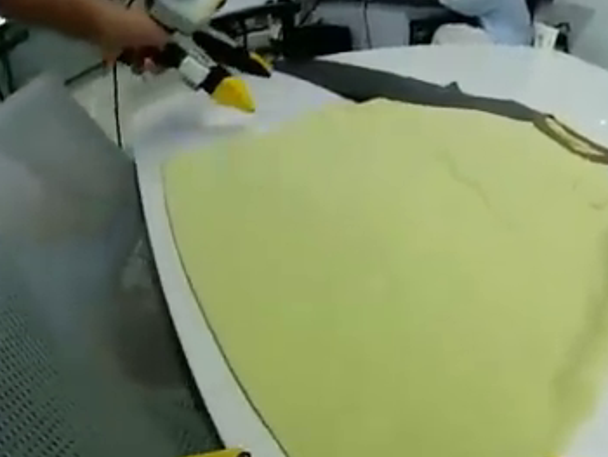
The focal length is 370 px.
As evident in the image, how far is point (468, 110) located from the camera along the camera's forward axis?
388mm

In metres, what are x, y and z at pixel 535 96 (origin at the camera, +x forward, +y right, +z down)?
(0.465, 0.340, -0.224)

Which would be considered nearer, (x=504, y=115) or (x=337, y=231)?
(x=337, y=231)

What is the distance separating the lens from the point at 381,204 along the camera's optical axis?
0.262 m

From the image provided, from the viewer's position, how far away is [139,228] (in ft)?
0.982

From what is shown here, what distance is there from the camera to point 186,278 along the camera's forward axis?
23.3cm

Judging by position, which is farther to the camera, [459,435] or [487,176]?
[487,176]

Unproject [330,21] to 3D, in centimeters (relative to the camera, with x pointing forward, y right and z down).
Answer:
(252.0, 11.5, -160.0)

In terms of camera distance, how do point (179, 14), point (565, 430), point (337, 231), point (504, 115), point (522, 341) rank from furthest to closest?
point (504, 115), point (179, 14), point (337, 231), point (522, 341), point (565, 430)

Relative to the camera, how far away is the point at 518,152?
0.306 metres

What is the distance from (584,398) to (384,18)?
8.005 feet

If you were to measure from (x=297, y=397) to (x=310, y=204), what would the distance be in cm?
14.9

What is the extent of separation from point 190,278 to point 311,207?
3.93 inches

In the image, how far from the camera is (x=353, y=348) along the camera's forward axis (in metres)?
0.173

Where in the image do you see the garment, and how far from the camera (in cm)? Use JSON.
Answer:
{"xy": [393, 275], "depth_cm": 20.7}

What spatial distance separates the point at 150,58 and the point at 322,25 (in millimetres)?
2526

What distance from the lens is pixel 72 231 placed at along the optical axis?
0.757 feet

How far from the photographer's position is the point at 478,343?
163 mm
